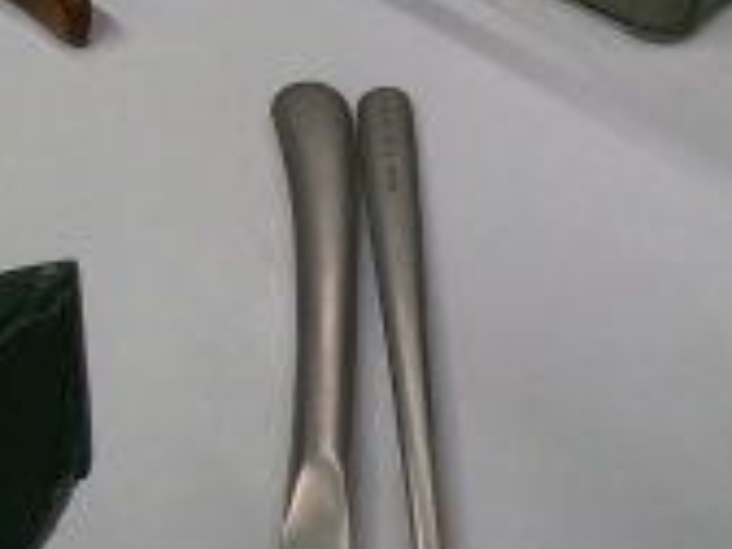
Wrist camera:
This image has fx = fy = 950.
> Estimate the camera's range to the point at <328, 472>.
The estimated depth of the point at <328, 472> from the camera is 16.3 cm.
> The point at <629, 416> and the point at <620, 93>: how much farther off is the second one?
The distance from the camera to the point at <620, 93> exceeds that to the point at <629, 416> by 5.5 cm.
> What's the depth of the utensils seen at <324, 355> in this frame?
The distance from the camera to the utensils seen at <324, 355> comes out to 17.9 cm.
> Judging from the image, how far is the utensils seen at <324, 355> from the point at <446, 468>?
Straight-line distance, the utensils seen at <324, 355> to the point at <446, 468>: 3.2 cm.
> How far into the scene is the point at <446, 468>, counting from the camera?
The camera is separated from the point at <446, 468> by 16.4 cm.
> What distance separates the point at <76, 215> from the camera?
Measured from the camera, the point at <76, 215> is 21.7 cm away.
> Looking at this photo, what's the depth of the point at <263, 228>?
The estimated depth of the point at <263, 228> from the camera is 20.7 cm.
